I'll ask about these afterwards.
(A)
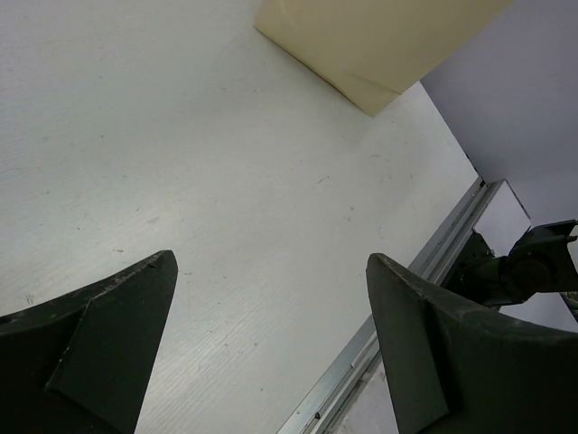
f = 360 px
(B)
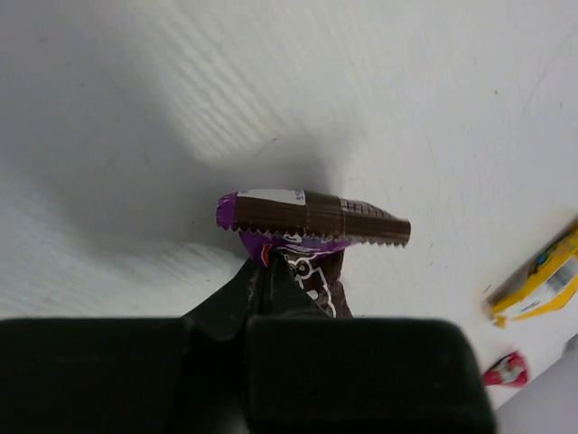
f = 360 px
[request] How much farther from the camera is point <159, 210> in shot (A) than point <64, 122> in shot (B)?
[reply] 21.1 cm
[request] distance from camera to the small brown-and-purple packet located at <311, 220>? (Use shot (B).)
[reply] around 11.4 cm
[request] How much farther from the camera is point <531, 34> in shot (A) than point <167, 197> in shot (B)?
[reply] 42.7 cm
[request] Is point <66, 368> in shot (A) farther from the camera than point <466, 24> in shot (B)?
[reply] no
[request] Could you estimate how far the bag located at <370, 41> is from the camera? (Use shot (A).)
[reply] around 39.6 cm
